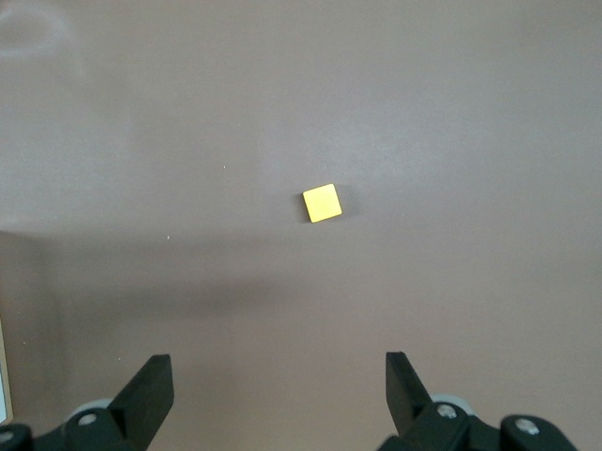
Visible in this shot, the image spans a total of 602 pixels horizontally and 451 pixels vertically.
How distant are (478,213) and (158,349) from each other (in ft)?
1.98

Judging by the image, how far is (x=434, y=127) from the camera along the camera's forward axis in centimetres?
59.7

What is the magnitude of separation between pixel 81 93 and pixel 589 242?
89.0 centimetres

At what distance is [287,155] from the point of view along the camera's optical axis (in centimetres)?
60.5

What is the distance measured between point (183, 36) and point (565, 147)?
65.3 cm

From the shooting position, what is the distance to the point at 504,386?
2.109ft

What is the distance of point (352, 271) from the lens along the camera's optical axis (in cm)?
62.5

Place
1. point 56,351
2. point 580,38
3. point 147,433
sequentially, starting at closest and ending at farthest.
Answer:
point 147,433
point 580,38
point 56,351

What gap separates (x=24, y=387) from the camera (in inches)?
25.86

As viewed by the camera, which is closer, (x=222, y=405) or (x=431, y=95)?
(x=431, y=95)

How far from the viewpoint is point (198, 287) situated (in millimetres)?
632

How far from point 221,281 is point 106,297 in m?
0.21

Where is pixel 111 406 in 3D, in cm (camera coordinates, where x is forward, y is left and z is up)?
(11.6, 6.2, -5.8)

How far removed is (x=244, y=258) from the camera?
625 mm

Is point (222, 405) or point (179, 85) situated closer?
point (179, 85)

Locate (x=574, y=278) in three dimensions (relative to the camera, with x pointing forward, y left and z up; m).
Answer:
(0.620, -0.466, -0.089)

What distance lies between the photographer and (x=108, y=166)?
611 mm
